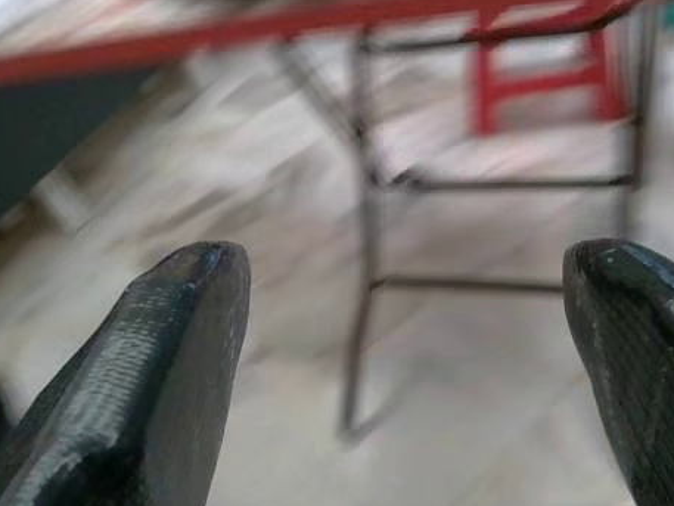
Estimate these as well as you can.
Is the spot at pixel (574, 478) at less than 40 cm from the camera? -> no
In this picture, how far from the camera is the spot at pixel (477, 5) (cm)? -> 25.8 cm
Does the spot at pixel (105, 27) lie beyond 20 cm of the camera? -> yes
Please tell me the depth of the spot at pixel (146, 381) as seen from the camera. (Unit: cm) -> 6.1 cm
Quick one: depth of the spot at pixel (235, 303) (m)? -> 0.094 m
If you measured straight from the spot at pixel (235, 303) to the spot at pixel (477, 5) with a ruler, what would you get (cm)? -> 21.8 cm
